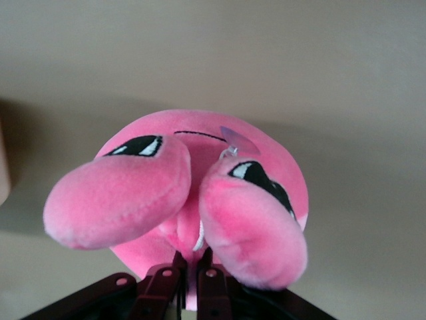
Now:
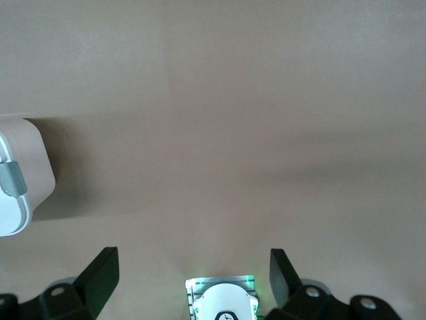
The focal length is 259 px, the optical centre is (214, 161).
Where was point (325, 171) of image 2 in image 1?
[385, 266]
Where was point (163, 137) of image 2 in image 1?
hidden
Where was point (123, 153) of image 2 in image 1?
hidden
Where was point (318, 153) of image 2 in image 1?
[386, 242]
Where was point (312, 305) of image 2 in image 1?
on the gripper
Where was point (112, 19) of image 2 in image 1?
out of view
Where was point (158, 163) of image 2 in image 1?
hidden
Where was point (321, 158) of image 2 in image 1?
[388, 249]
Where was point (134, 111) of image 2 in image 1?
hidden
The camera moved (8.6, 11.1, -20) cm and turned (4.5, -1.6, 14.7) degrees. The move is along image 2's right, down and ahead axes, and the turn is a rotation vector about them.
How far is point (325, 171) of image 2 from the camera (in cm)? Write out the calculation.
Match in image 1: (385, 266)
Lens distortion: small
Corrected for the turn = (385, 266) rotated by (-4.5, 1.6, -14.7) degrees = (426, 242)
Parallax in x = 426 - 325 = 101 px
Pixels from centre = 426 - 214 = 212 px
Depth = (focal length * move right - pixels from centre * move ahead) / parallax = (259 * 8.6 - 212 * (-20)) / 101 = (2227.4 - (-4240)) / 101 = 6467.4 / 101 = 64.0 cm
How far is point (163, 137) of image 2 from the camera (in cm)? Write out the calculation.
Match in image 1: hidden, so can't triangulate
Depth: about 60.3 cm
